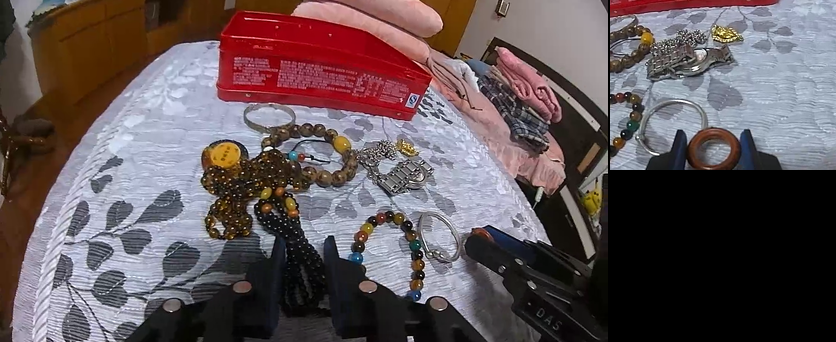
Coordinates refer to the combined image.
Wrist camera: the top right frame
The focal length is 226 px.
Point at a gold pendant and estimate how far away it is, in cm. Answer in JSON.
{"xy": [726, 34], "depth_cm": 20.6}
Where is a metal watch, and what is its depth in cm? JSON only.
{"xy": [690, 61], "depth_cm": 17.6}
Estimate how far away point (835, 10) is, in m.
0.22
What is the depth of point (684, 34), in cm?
21.3
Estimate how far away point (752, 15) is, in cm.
22.9
